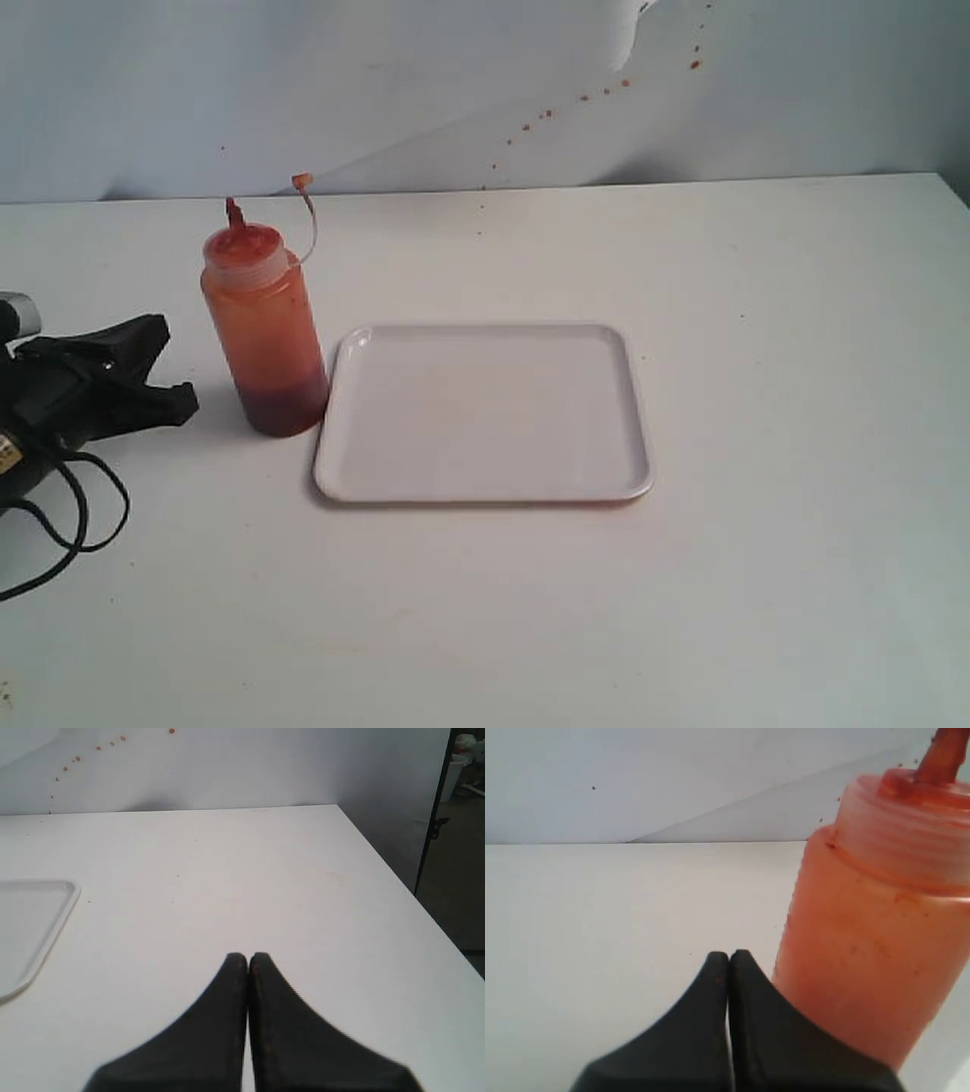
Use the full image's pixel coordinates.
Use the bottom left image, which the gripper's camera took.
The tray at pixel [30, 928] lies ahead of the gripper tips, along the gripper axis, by 27.6 centimetres.
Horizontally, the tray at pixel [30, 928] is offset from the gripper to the left.
